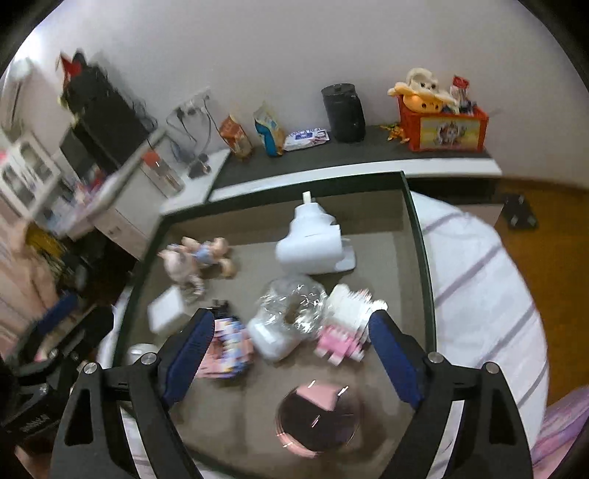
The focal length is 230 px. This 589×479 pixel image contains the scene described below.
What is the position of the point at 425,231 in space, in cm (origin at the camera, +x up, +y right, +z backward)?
(2.0, 12.7, -18.5)

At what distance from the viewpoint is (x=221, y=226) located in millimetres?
252

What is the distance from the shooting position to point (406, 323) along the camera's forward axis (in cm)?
14.8

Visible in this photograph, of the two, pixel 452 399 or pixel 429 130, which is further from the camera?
pixel 429 130

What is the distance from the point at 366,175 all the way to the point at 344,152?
2.293ft

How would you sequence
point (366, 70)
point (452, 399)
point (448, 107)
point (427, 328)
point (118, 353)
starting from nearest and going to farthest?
point (452, 399) → point (427, 328) → point (118, 353) → point (448, 107) → point (366, 70)

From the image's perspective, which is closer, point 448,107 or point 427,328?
point 427,328

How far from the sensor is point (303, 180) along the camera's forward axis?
764 millimetres

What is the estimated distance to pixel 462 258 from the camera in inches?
6.15

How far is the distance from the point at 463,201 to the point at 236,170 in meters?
0.953

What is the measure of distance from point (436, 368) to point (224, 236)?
248mm

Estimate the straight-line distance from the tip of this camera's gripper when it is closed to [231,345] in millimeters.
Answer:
71

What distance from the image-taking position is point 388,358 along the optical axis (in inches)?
3.40

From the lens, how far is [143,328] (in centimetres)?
21.3

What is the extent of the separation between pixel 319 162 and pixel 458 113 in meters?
0.561

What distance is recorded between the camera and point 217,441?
141 mm

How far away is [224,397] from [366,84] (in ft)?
3.347

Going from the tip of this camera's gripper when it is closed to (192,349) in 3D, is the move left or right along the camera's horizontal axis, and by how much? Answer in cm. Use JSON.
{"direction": "left", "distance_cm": 4.3}

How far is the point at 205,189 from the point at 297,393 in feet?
3.111

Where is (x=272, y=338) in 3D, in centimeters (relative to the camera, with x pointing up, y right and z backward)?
(-6.4, -1.3, -16.3)

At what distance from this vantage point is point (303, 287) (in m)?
0.163

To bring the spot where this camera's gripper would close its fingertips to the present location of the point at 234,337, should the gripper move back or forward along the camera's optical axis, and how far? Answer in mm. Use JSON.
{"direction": "forward", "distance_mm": 41}

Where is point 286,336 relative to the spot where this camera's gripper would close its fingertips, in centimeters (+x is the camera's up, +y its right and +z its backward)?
(-2.6, -0.4, -3.2)

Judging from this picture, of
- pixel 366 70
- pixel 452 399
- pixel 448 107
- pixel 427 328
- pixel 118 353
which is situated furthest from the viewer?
pixel 366 70

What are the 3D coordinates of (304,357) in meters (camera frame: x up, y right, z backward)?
(-0.083, 0.011, -0.165)

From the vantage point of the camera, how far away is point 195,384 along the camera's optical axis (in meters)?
0.179
